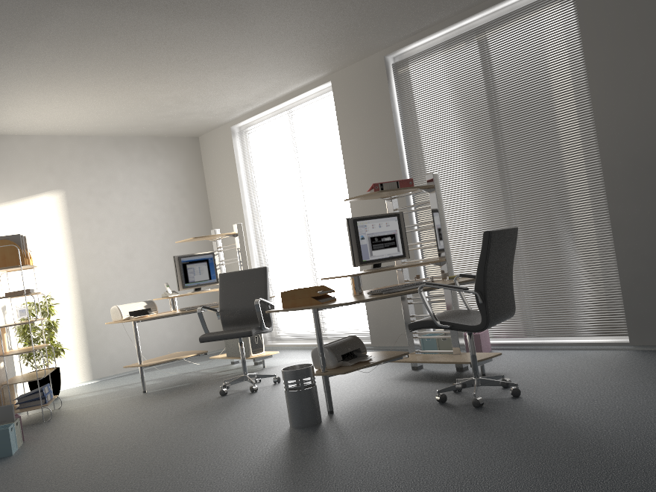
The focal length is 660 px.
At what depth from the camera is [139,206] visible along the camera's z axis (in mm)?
8551

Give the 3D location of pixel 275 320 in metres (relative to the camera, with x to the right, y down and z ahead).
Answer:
(-0.67, 0.96, 8.49)

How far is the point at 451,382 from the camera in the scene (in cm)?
482

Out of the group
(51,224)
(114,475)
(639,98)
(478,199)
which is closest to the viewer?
(114,475)

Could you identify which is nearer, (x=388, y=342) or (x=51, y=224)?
(x=388, y=342)

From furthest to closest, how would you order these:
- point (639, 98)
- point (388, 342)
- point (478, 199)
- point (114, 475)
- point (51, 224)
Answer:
point (51, 224) > point (388, 342) > point (478, 199) > point (639, 98) > point (114, 475)

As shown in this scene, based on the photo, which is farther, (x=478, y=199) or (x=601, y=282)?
(x=478, y=199)

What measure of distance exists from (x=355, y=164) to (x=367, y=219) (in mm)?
2062

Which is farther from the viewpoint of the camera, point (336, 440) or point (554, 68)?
point (554, 68)

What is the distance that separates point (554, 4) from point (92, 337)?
20.2ft

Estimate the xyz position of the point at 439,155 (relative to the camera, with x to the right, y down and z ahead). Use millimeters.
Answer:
(1054, -856, 6249)

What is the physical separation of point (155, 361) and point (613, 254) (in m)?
4.36

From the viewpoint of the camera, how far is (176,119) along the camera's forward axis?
8.09 metres

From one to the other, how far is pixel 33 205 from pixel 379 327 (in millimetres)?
4236

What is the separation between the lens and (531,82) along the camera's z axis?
546 centimetres

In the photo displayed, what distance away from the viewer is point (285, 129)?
26.1 ft

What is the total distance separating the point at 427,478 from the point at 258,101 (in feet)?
19.0

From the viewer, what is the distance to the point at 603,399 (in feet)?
12.2

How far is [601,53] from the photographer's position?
494 centimetres

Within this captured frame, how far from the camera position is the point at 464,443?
10.9 feet

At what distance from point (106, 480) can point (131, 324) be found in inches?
190

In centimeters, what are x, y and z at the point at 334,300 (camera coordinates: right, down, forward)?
(4, 38, 460)

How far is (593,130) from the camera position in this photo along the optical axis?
16.8ft
